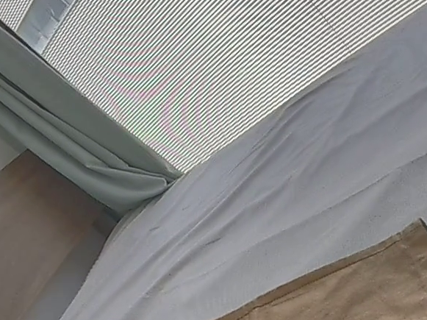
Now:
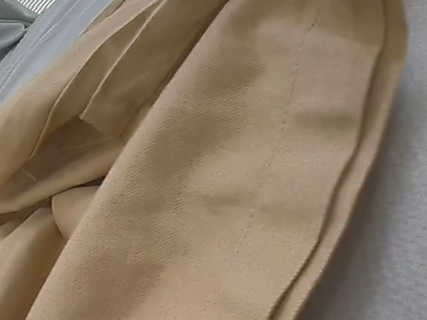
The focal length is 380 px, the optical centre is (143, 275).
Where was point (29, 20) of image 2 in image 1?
[171, 177]
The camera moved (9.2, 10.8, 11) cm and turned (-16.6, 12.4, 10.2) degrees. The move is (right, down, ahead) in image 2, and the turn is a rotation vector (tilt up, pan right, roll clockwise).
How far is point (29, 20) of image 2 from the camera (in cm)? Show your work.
Match in image 1: (171, 177)
Lens distortion: too large to triangulate
Estimated depth ≈ 105.6 cm
